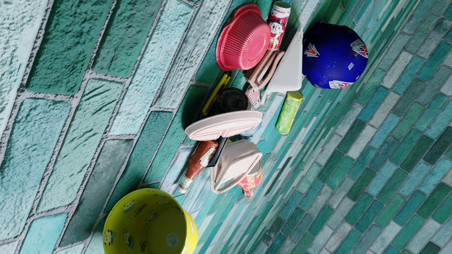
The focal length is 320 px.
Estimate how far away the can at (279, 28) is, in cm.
95.7
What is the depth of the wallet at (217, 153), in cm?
107.4
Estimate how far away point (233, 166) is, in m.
1.167
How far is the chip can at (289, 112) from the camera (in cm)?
148.9
